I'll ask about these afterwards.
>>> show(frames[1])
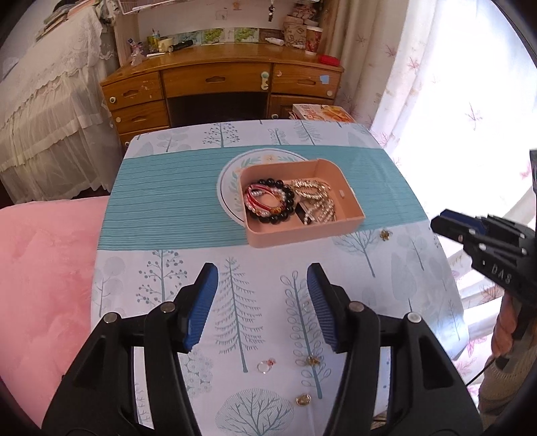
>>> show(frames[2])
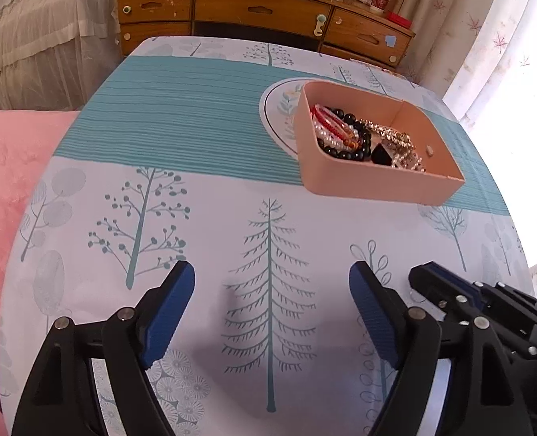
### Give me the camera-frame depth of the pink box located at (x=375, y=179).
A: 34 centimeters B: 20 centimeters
B

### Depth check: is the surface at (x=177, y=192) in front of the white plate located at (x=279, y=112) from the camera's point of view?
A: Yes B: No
A

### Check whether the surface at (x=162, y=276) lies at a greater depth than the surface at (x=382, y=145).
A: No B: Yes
A

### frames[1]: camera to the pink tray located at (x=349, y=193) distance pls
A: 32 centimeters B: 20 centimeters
A

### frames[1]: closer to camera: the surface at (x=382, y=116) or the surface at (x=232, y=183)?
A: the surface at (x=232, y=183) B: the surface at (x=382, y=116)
A

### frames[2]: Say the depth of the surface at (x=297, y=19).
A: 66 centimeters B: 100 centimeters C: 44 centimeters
A

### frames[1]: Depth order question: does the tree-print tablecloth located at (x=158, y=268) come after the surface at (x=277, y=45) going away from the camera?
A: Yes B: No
B

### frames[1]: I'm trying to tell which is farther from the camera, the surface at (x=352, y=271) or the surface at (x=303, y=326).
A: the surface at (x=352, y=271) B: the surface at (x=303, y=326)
A

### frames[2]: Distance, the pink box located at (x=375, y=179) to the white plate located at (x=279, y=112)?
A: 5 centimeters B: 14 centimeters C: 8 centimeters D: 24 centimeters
B

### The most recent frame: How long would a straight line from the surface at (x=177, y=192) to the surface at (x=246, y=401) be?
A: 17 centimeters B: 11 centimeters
A

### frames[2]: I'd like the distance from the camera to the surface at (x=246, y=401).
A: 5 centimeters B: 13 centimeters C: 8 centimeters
B

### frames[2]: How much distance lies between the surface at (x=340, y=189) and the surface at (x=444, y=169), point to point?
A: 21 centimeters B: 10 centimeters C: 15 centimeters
C

